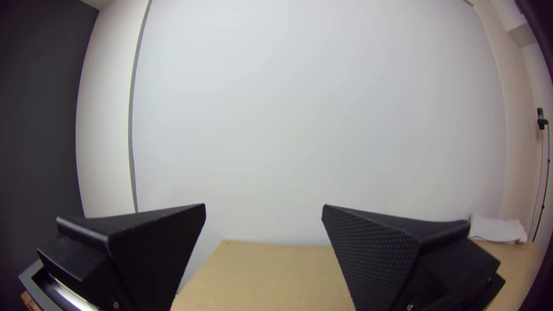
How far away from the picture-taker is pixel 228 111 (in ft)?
2.011

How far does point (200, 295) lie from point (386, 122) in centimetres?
71.0

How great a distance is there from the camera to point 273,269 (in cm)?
46.7

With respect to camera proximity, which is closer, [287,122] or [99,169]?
[287,122]

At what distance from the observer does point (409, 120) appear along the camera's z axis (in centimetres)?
53.0

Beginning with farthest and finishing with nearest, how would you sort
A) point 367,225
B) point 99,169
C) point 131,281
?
point 99,169
point 367,225
point 131,281

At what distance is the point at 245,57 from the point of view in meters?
0.593

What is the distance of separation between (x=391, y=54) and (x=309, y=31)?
0.976 ft

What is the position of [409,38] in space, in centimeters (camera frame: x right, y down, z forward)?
(54.4, -44.4, 48.8)

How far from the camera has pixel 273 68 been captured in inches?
22.92

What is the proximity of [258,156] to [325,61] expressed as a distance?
371 mm

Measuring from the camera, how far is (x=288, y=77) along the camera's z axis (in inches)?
22.75

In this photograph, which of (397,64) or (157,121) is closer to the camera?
(397,64)

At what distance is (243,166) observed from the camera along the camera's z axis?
61.6 cm

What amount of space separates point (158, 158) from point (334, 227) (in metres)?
0.711

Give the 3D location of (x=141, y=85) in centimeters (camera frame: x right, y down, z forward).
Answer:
(-49.7, -29.5, 66.3)

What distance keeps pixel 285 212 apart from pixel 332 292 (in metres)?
0.296

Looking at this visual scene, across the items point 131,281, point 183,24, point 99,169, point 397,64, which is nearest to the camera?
point 131,281

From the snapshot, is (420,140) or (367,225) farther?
(420,140)

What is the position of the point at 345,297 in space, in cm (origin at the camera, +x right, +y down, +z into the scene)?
(17.8, 30.4, 32.6)

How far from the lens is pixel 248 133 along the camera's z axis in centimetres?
60.8

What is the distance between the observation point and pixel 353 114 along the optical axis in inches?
22.02

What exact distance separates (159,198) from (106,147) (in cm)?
39.8
